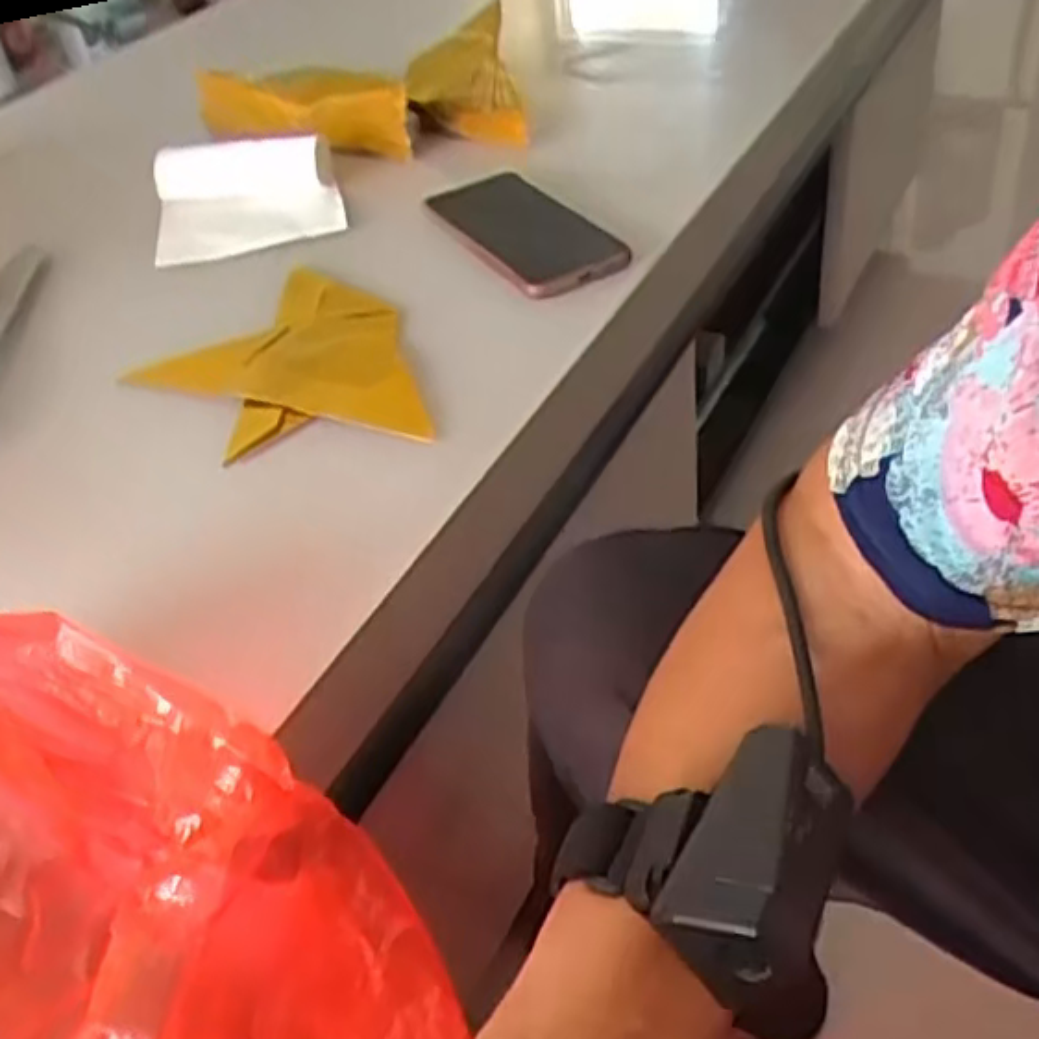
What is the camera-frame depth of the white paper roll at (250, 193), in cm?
78.5
